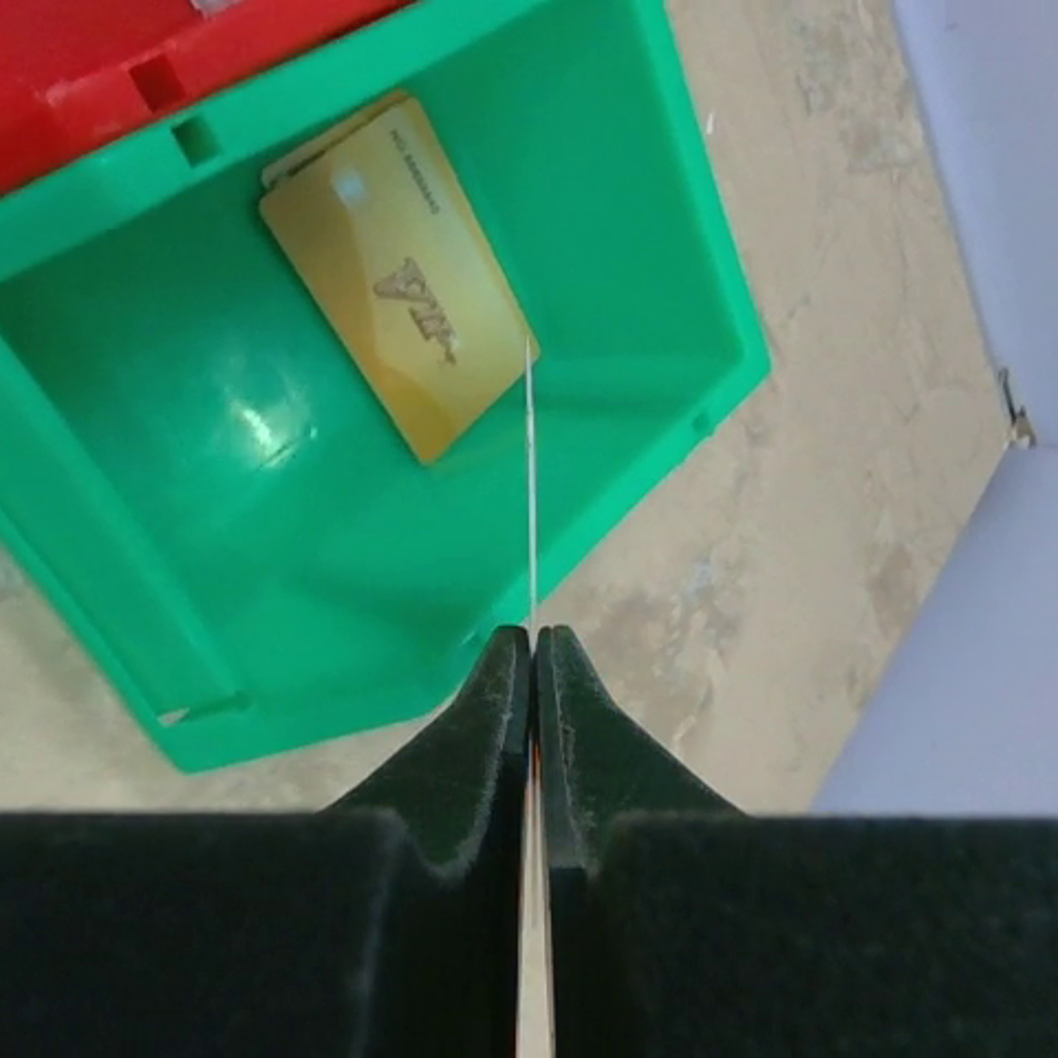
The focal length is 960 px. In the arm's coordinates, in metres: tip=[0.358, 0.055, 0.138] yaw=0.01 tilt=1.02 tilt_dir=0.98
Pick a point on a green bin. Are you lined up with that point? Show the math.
Green bin: at (93, 342)
Spot straight below the gripper: (201, 562)
Offset right in the picture ≈ -0.023 m
Offset up in the picture ≈ 0.053 m
Picture right, in the arm's axes = (cos(yaw), sin(yaw)) = (cos(0.01), sin(0.01)) = (1.000, 0.010)
Picture up, in the arm's axes = (-sin(yaw), cos(yaw)) = (-0.010, 1.000)
Move = offset right × picture right + offset up × picture up = -0.023 × (1.000, 0.010) + 0.053 × (-0.010, 1.000) = (-0.024, 0.053) m
New position = tip + move = (0.358, 0.055) + (-0.024, 0.053) = (0.334, 0.108) m
Length of the move = √((-0.024)² + 0.053²) = 0.058 m
Lined up (within 0.02 m)? 0.058 ≥ 0.02, so no
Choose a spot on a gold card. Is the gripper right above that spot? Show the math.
Gold card: at (364, 214)
Spot straight below the gripper: (201, 562)
Offset right in the picture ≈ 0.046 m
Offset up in the picture ≈ 0.091 m
Picture right, in the arm's axes = (cos(yaw), sin(yaw)) = (cos(0.01), sin(0.01)) = (1.000, 0.010)
Picture up, in the arm's axes = (-sin(yaw), cos(yaw)) = (-0.010, 1.000)
Move = offset right × picture right + offset up × picture up = 0.046 × (1.000, 0.010) + 0.091 × (-0.010, 1.000) = (0.045, 0.091) m
New position = tip + move = (0.358, 0.055) + (0.045, 0.091) = (0.403, 0.146) m
Length of the move = √(0.045² + 0.091²) = 0.102 m
Lined up (within 0.02 m)? 0.102 ≥ 0.02, so no
